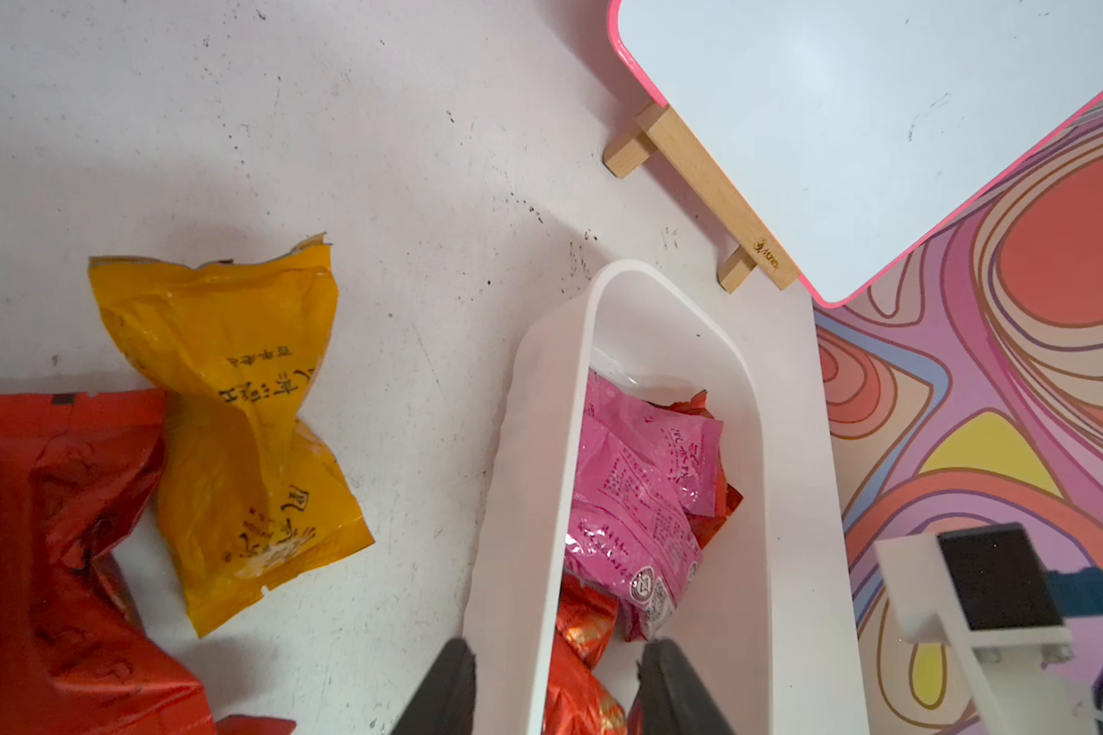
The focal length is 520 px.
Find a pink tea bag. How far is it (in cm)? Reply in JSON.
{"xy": [676, 441], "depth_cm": 28.0}
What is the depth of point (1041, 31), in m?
0.36
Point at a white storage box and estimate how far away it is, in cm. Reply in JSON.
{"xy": [629, 330], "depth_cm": 30.8}
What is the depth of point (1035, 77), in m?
0.39
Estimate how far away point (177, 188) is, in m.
0.18
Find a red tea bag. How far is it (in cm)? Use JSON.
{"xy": [52, 707], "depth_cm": 11.5}
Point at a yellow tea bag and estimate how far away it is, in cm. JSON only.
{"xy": [219, 330], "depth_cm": 13.1}
